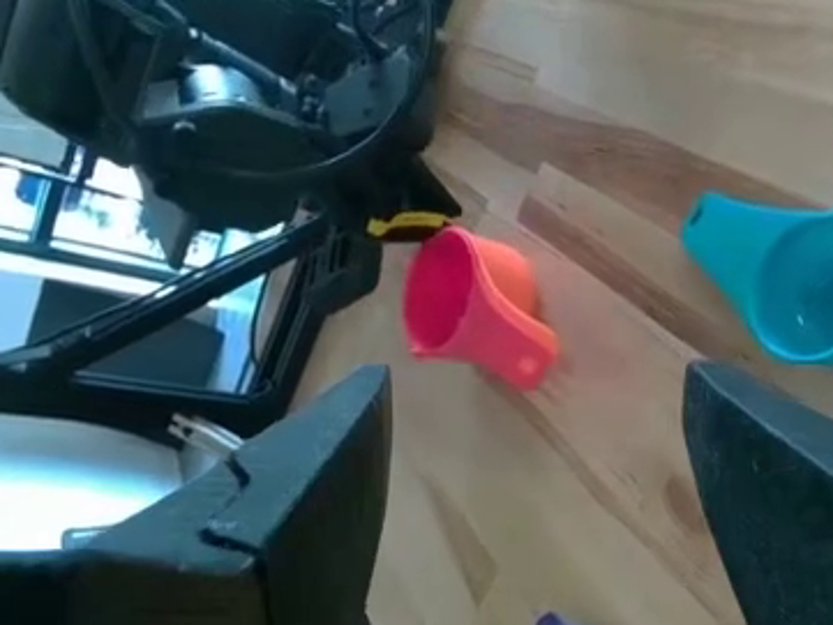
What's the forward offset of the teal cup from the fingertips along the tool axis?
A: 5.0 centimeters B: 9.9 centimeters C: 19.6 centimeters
C: 19.6 centimeters
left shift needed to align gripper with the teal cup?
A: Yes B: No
B: No
